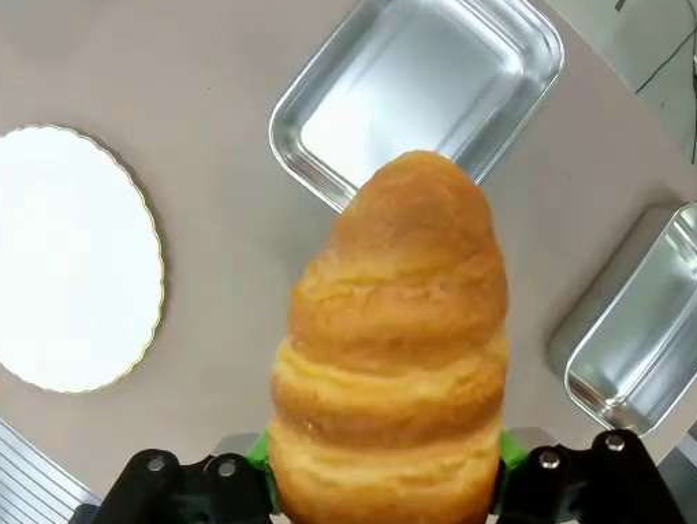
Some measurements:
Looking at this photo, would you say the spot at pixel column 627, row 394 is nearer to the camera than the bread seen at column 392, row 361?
nope
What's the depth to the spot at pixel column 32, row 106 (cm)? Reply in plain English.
The spot at pixel column 32, row 106 has a depth from the camera of 33.1 cm.
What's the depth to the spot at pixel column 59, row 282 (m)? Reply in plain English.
From the lens, the spot at pixel column 59, row 282 is about 0.360 m away.
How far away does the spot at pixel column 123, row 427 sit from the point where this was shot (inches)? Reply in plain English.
In camera coordinates, the spot at pixel column 123, row 427 has a depth of 15.6 in.
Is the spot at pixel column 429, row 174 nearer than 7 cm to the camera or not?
nope
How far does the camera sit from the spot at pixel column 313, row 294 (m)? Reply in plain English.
The distance from the camera to the spot at pixel column 313, row 294 is 0.097 m.
